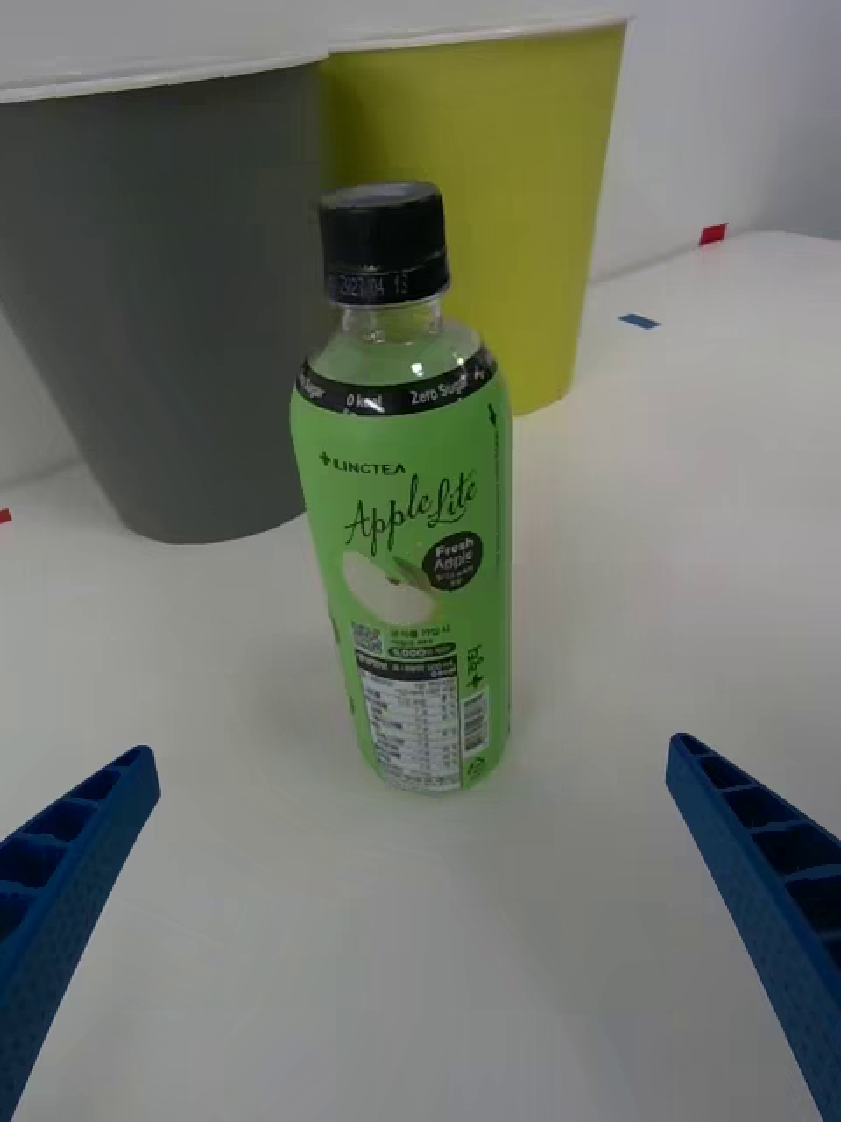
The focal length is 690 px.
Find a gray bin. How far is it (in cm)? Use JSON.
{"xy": [170, 286], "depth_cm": 31.1}
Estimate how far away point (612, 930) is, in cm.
21.4
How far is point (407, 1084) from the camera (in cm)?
18.7
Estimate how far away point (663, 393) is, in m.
0.51
